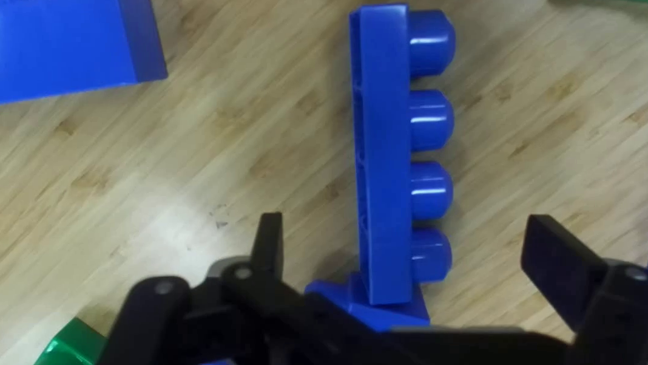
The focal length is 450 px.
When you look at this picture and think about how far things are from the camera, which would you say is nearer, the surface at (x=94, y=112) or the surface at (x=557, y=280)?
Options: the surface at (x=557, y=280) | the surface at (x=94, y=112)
the surface at (x=557, y=280)
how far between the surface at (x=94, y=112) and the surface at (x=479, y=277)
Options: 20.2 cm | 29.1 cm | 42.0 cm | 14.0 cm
20.2 cm
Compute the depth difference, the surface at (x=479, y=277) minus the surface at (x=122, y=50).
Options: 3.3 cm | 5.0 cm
5.0 cm
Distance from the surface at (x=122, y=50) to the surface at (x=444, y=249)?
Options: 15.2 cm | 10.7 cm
15.2 cm
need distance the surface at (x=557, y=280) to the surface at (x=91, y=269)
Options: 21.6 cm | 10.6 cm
21.6 cm
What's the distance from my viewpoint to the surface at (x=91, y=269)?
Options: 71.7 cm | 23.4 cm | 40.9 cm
23.4 cm
